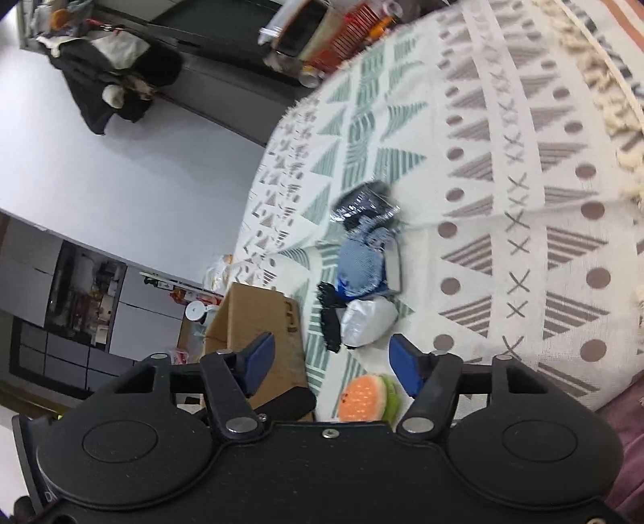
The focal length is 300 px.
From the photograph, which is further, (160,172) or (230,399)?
(160,172)

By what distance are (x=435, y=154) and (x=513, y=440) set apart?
10.91 inches

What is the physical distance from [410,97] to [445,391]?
1.179ft

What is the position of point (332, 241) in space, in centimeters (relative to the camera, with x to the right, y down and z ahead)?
(0.2, -2.8, 35.2)

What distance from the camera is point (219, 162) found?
5.053 feet

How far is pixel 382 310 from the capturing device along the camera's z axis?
243mm

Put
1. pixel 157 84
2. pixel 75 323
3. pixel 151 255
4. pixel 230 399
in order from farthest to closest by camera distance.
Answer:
pixel 75 323 > pixel 151 255 > pixel 157 84 > pixel 230 399

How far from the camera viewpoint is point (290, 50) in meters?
0.524

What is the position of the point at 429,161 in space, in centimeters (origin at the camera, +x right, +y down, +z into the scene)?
(9.8, -10.4, 27.5)

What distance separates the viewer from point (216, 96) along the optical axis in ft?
4.283

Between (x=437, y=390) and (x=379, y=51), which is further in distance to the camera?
(x=379, y=51)

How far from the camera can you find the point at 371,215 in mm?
274

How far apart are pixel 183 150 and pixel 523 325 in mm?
1681

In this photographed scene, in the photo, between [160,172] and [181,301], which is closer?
[160,172]

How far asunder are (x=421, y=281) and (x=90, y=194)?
1559 millimetres

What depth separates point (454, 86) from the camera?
272mm

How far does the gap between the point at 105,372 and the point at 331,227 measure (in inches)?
125.09

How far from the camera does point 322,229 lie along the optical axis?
401 mm

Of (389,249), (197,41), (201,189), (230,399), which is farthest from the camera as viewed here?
(201,189)

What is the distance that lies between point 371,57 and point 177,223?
128.4cm

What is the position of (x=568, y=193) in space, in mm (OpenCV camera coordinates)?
(168, -51, 159)

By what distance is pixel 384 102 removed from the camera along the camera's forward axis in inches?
14.54

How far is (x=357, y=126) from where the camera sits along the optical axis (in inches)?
16.30
